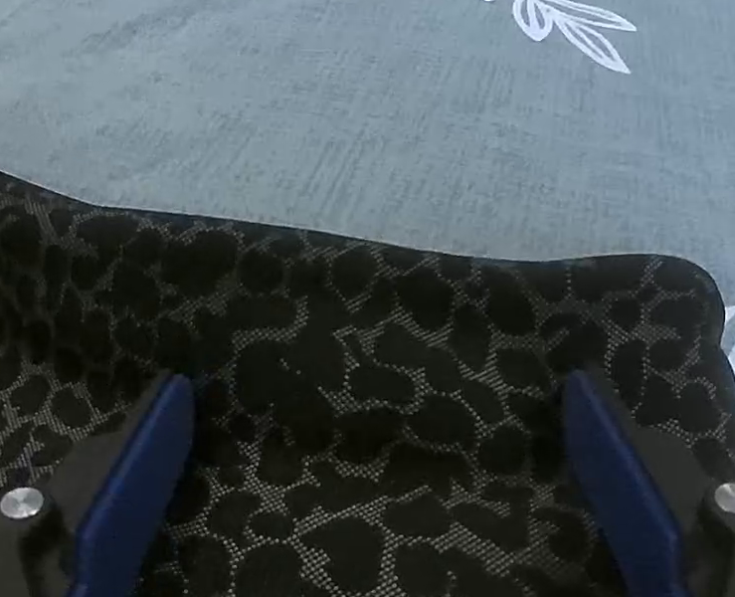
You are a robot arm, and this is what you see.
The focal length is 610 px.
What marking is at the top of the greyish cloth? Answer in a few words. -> White leaf outlines
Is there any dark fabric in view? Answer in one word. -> Yes
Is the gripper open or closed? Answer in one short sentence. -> The gripper is open.
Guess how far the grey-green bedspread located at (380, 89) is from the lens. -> 0.216 metres
